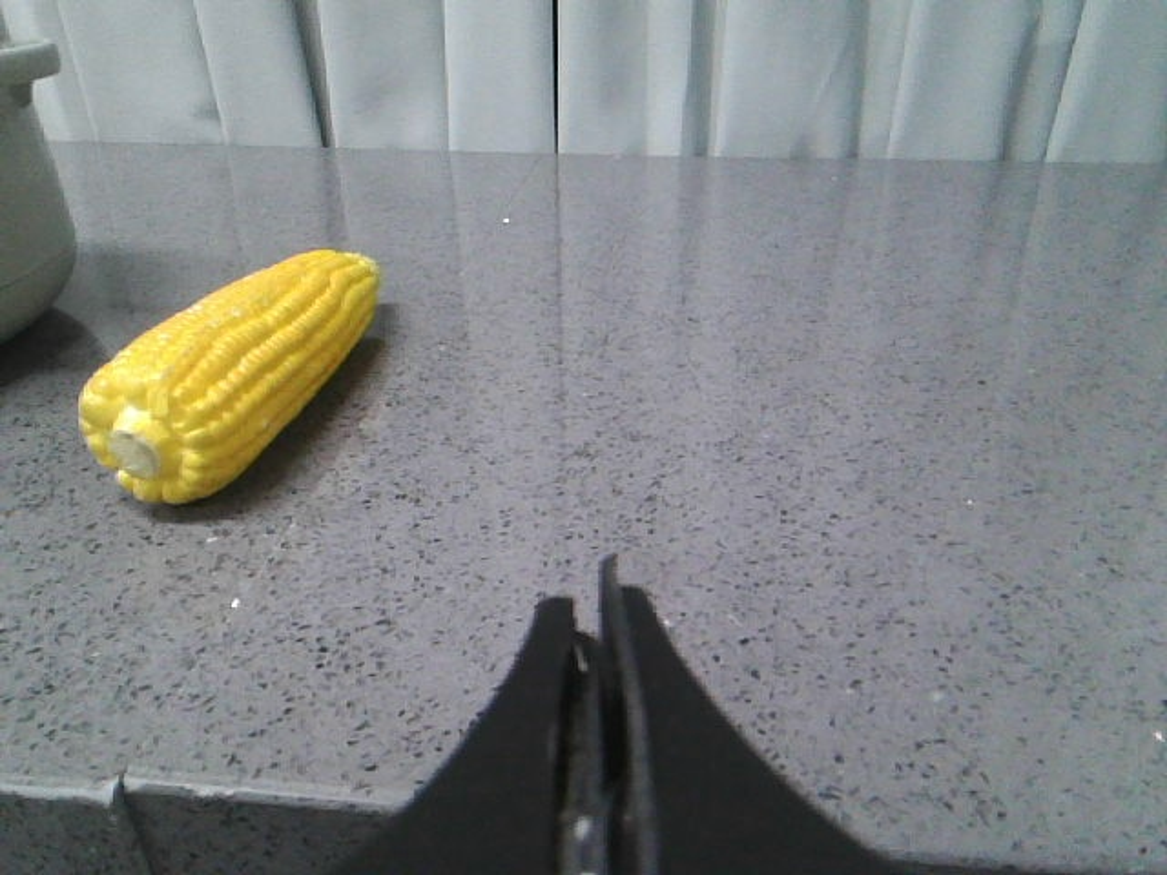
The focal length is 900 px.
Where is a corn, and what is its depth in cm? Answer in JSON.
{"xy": [179, 411], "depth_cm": 26.3}
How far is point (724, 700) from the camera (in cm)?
21.3
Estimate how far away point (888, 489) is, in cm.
29.5
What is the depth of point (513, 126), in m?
0.752
